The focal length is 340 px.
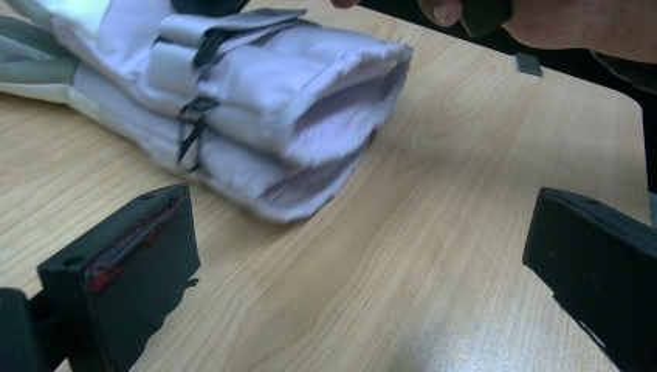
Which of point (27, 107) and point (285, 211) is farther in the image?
point (27, 107)

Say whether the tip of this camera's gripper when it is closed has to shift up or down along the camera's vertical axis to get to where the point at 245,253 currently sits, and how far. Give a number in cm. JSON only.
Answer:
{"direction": "down", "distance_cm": 2.1}

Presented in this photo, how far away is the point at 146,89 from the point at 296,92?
0.250 feet

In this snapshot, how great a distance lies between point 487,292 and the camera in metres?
0.140

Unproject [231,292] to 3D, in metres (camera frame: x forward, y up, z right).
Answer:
(0.128, -0.040, -0.037)

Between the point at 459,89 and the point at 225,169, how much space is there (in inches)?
8.31

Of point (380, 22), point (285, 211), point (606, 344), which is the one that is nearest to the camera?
point (606, 344)

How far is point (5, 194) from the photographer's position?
0.148m

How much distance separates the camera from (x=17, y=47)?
0.604 ft

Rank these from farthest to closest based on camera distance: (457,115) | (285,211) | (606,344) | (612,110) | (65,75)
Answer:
(612,110) → (457,115) → (65,75) → (285,211) → (606,344)

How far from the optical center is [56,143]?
175 mm

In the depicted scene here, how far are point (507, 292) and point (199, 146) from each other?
146mm

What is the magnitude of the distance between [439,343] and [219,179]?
4.27 inches

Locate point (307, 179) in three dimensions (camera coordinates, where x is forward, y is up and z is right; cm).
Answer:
(15.2, 0.3, -1.0)

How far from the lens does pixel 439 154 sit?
0.679 feet

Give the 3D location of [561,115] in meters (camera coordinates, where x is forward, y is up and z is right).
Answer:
(0.260, 0.055, 0.182)

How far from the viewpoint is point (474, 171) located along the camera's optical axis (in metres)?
0.199

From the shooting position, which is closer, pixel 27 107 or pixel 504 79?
pixel 27 107

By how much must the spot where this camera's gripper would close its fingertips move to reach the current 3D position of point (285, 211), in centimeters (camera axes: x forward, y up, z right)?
(3.3, -0.4, -2.8)

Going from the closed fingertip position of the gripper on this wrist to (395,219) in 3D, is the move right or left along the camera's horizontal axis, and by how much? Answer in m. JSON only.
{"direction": "right", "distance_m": 0.023}

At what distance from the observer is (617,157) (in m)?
0.227

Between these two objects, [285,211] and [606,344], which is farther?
[285,211]

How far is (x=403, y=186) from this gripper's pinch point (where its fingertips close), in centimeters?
7.5

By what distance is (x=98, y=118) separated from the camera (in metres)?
0.180

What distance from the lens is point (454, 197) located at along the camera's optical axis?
18.0 cm

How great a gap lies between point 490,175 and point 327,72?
12.0cm

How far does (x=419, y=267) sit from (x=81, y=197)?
0.507 ft
